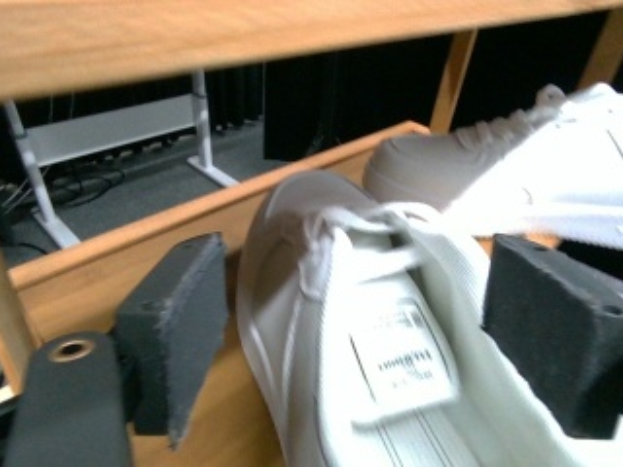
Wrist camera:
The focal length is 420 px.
<question>Let me know the depth of the point located at x=43, y=197. Measure in cm.</question>
<answer>173</answer>
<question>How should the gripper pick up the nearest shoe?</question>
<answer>Pinch it gently by its sides, then lift it clear of the rack.</answer>
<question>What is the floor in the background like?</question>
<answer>Dark grey, with some cables lying on it.</answer>
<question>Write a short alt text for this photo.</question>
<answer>A robot gripper's dark jaws reach toward white lace-up shoes on a wooden rack.</answer>
